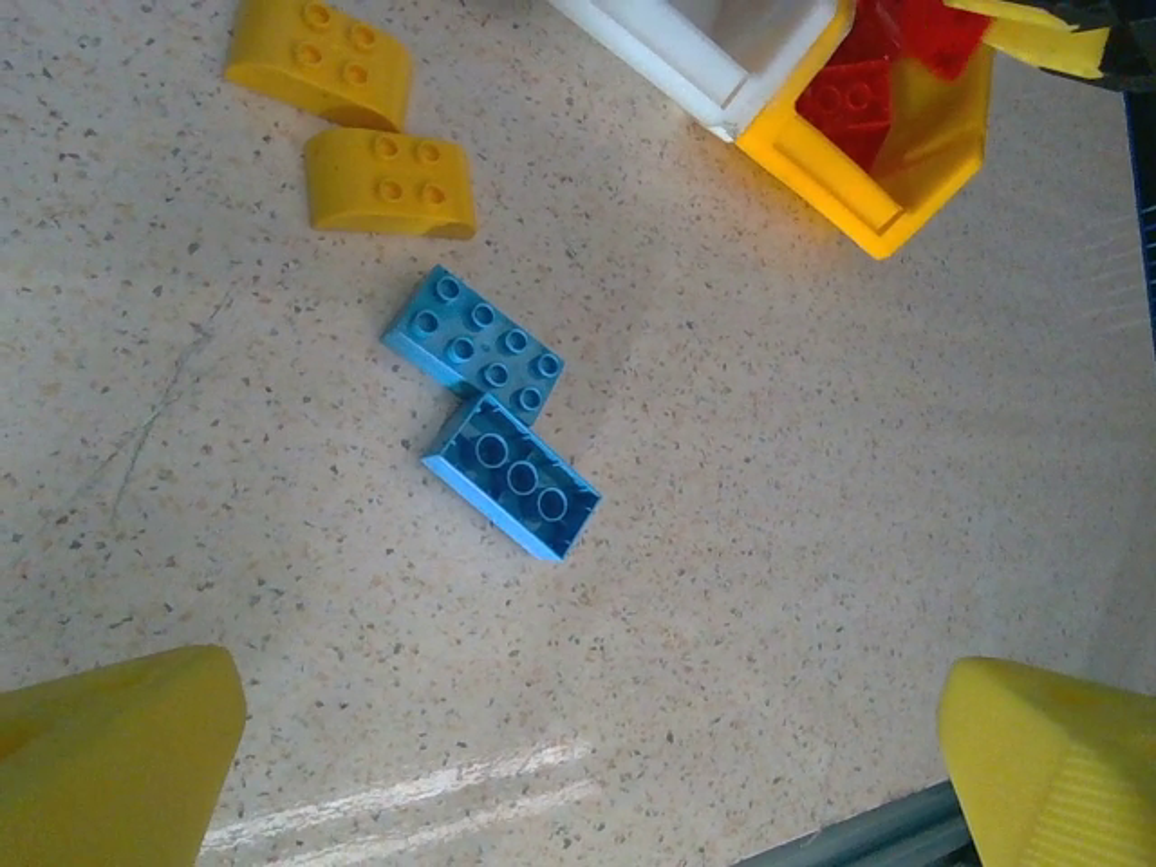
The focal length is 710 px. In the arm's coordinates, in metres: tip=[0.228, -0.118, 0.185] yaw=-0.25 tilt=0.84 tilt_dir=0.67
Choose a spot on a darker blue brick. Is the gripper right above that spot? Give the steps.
Darker blue brick: at (515, 477)
Going straight down, the gripper lands at: (301, 600)
Error right in the picture ~ 0.072 m
Error up in the picture ~ 0.045 m
Picture right, in the arm's axes = (cos(yaw), sin(yaw)) = (cos(-0.25), sin(-0.25)) = (0.969, -0.247)
Picture up, in the arm's axes = (-sin(yaw), cos(yaw)) = (0.247, 0.969)
Move = error right * picture right + error up * picture up = 0.072 * (0.969, -0.247) + 0.045 * (0.247, 0.969) = (0.081, 0.026) m
Goal = tip + move = (0.228, -0.118) + (0.081, 0.026) = (0.309, -0.092) m
Length of the move = sqrt(0.081**2 + 0.026**2) = 0.085 m
Lined up (within 0.02 m)? 0.085 >= 0.02, so no
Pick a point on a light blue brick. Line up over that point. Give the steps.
Light blue brick: at (474, 345)
Going straight down, the gripper lands at: (301, 600)
Error right in the picture ~ 0.049 m
Error up in the picture ~ 0.091 m
Picture right, in the arm's axes = (cos(yaw), sin(yaw)) = (cos(-0.25), sin(-0.25)) = (0.969, -0.247)
Picture up, in the arm's axes = (-sin(yaw), cos(yaw)) = (0.247, 0.969)
Move = error right * picture right + error up * picture up = 0.049 * (0.969, -0.247) + 0.091 * (0.247, 0.969) = (0.070, 0.076) m
Goal = tip + move = (0.228, -0.118) + (0.070, 0.076) = (0.298, -0.042) m
Length of the move = sqrt(0.070**2 + 0.076**2) = 0.103 m
Lined up before the move (within 0.02 m)? 0.103 >= 0.02, so no
